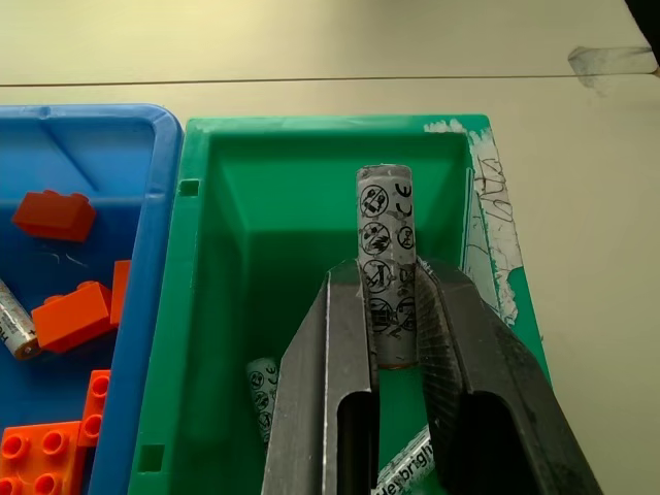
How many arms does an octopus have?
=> An octopus has eight arms.
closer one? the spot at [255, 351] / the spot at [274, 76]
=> The spot at [255, 351].
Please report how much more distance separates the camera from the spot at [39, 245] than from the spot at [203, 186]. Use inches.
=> Approximately 2.8 inches.
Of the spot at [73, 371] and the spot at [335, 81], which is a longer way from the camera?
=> The spot at [335, 81].
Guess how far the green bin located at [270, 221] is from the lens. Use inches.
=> Approximately 7.9 inches.
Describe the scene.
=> A dark two-fingered gripper holds a grey cylindrical battery above a green bin, with more batteries lying inside the bin. To the left, a blue bin holds red-orange toy bricks and another battery. Both bins sit on a pale surface.
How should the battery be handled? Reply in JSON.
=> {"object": "battery", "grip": "hold it gently by its sides", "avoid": ["crushing or puncturing it", "bridging both ends with metal"]}
